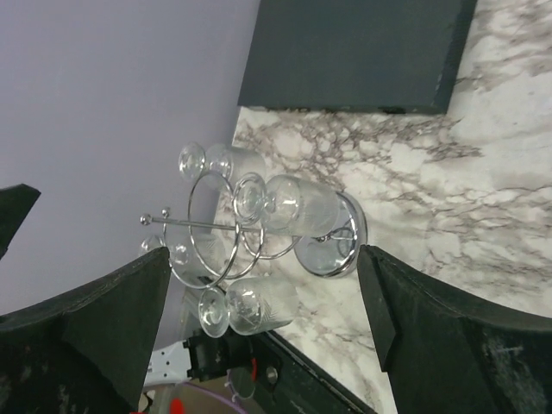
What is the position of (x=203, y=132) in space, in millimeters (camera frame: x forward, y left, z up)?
(821, 182, 187)

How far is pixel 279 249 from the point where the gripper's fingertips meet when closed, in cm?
51.6

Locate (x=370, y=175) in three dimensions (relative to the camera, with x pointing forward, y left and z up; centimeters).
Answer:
(52.6, -14.3, 5.3)

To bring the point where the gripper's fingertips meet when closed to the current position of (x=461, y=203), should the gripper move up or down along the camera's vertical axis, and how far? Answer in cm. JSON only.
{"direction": "up", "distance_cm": 2.7}

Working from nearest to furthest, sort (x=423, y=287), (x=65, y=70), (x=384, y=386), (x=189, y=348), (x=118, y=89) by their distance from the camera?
(x=423, y=287) < (x=384, y=386) < (x=189, y=348) < (x=65, y=70) < (x=118, y=89)

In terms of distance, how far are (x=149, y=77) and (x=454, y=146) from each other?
23.87 inches

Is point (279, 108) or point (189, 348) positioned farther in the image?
point (279, 108)

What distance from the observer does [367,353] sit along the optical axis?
49.8cm

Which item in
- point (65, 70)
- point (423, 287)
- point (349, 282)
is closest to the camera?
point (423, 287)

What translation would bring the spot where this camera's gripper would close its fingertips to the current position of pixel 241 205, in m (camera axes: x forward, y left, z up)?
(0.214, 0.034, 0.023)

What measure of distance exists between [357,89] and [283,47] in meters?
0.22

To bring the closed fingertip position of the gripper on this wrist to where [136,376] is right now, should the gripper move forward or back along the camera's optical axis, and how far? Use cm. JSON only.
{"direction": "back", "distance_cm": 3.9}

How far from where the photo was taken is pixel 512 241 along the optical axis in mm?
379

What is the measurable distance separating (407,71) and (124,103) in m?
0.55

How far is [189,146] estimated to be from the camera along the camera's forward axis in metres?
0.46

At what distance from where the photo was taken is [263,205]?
0.35m

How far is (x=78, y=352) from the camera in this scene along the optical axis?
7.9 centimetres

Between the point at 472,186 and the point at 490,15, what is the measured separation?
0.22m

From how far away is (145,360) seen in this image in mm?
119

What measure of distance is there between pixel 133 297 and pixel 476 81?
1.558ft

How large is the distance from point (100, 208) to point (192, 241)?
0.34m

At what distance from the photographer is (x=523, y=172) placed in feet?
1.24

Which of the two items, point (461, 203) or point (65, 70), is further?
point (65, 70)

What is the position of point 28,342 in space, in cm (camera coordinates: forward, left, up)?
(6.3, 4.7, -2.5)

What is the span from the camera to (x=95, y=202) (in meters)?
0.71

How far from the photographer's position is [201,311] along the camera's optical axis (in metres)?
0.39

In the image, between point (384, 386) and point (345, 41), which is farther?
point (345, 41)
